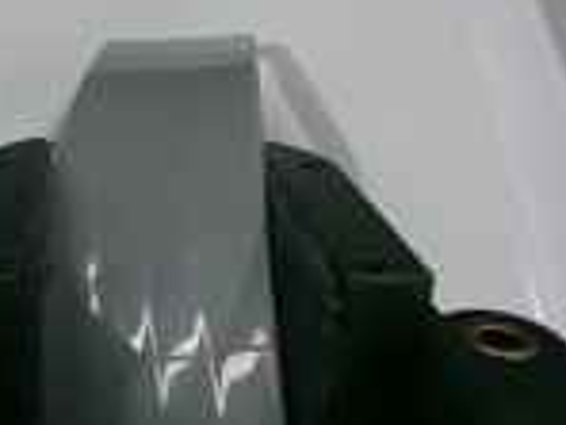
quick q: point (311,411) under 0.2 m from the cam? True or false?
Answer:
true
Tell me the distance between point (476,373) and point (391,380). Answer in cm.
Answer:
1.1 cm
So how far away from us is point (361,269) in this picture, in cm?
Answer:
8.3 cm
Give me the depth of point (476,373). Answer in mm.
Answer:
77 mm
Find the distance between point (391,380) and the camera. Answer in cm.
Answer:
8.6 cm
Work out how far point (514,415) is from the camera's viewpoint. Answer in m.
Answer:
0.071 m
